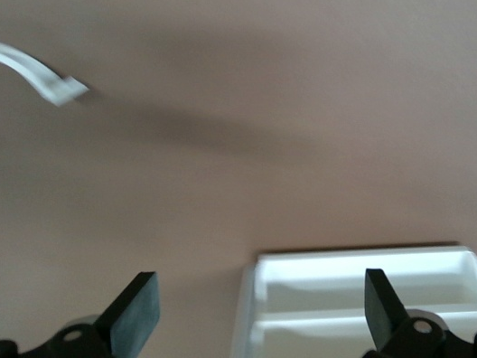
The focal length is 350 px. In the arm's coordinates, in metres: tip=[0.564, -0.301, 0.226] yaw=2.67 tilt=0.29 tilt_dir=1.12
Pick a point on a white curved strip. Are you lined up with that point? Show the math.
White curved strip: at (59, 90)
Where the gripper would land: (273, 124)
Error right in the image ≈ -0.217 m
Error up in the image ≈ 0.044 m
Image right, in the arm's axes = (cos(yaw), sin(yaw)) = (cos(2.67), sin(2.67)) = (-0.891, 0.454)
Image up, in the arm's axes = (-sin(yaw), cos(yaw)) = (-0.454, -0.891)
Move = error right × image right + error up × image up = -0.217 × (-0.891, 0.454) + 0.044 × (-0.454, -0.891) = (0.173, -0.138) m
Goal = tip + move = (0.564, -0.301) + (0.173, -0.138) = (0.737, -0.439) m
Length of the move = √(0.173² + (-0.138)²) = 0.221 m
Lined up (within 0.02 m)? 0.221 ≥ 0.02, so no
